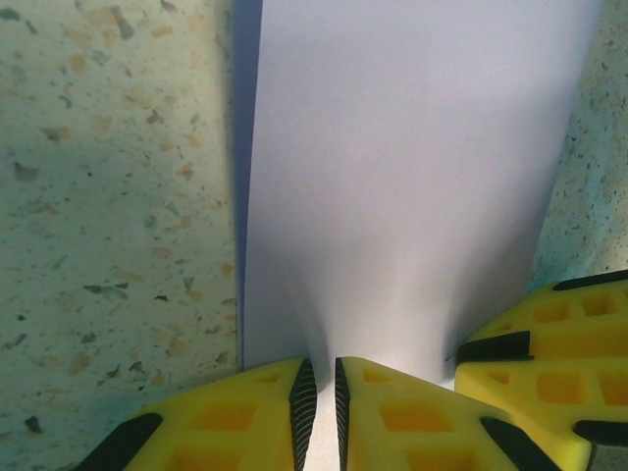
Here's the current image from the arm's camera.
Input: Of the sheet seen at (412, 177) and point (191, 177), which is a longer way from the camera?
Output: the sheet seen at (412, 177)
Input: depth of point (337, 307)
Report lengths in m.
Output: 0.092 m
Input: Looking at this photo, would you say point (238, 404) is nearer to the camera than point (462, 57)? (Y/N)
Output: Y
Input: Measure the straight-line distance from the sheet seen at (412, 177) to point (337, 307). Report lengths in m.
Output: 0.037 m
Input: Checking: how far is point (496, 419) from my camera right now (m)?
Output: 0.062 m
Input: Based on this photo, what's the distance between point (237, 164) and point (238, 404) (m)?
Output: 0.045 m
Input: Along the viewing direction, how far away is point (237, 164) (m)?
Output: 0.073 m
Input: Distance from point (299, 411) to point (462, 57) (m)?
Output: 0.091 m
